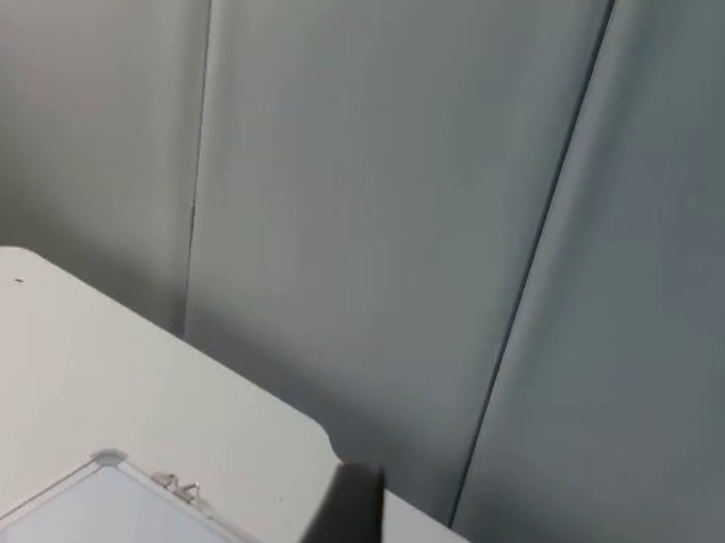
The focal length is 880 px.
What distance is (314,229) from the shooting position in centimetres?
87.0

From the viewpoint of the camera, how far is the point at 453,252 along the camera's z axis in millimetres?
775

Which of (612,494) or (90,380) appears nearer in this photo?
(612,494)

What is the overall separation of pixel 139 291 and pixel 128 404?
0.767 ft

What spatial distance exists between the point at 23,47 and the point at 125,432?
1.593 feet

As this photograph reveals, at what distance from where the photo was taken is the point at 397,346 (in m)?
0.857

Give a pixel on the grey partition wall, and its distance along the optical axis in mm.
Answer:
(401, 178), 782 mm

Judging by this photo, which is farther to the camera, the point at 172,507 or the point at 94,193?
the point at 94,193

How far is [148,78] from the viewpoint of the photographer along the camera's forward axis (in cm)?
93.8

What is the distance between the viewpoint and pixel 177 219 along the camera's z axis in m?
0.991

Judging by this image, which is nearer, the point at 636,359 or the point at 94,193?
the point at 636,359

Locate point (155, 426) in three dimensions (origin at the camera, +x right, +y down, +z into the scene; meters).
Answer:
(-0.199, 0.150, 0.856)

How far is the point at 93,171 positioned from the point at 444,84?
50.7 cm

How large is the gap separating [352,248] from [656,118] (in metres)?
0.321

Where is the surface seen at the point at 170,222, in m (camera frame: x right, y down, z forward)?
(-0.216, -0.055, 1.001)

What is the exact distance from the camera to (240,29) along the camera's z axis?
0.837 m

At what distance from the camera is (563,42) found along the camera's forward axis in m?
0.651

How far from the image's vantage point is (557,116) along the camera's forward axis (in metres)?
0.672
